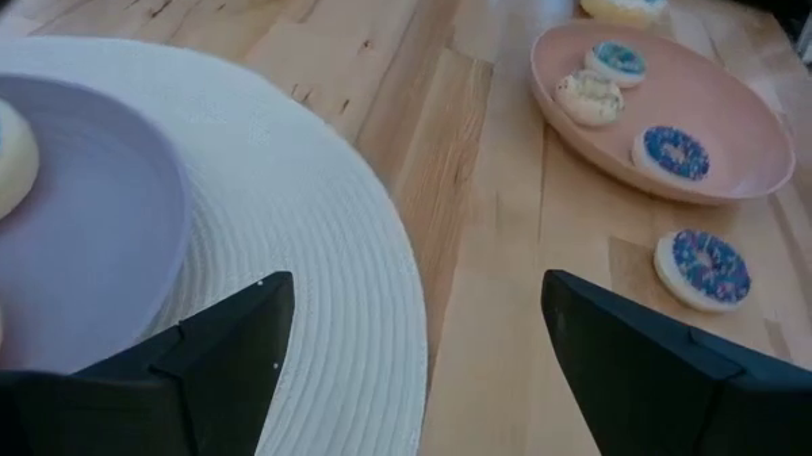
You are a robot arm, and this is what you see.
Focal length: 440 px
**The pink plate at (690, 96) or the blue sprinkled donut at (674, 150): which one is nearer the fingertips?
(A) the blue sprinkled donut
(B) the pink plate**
(A) the blue sprinkled donut

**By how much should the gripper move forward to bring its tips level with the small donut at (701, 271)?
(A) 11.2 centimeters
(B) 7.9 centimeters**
(A) 11.2 centimeters

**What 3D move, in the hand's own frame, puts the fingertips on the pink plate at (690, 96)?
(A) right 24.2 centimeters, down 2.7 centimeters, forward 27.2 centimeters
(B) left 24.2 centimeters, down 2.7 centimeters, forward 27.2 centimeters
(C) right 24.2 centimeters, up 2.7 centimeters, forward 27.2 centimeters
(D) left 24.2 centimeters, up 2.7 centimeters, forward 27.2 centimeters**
(C) right 24.2 centimeters, up 2.7 centimeters, forward 27.2 centimeters

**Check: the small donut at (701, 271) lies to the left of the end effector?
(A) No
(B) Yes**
(A) No

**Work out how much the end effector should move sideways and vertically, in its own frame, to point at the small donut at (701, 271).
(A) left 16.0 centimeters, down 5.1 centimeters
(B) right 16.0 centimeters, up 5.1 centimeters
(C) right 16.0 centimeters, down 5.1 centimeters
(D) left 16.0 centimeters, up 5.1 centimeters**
(C) right 16.0 centimeters, down 5.1 centimeters

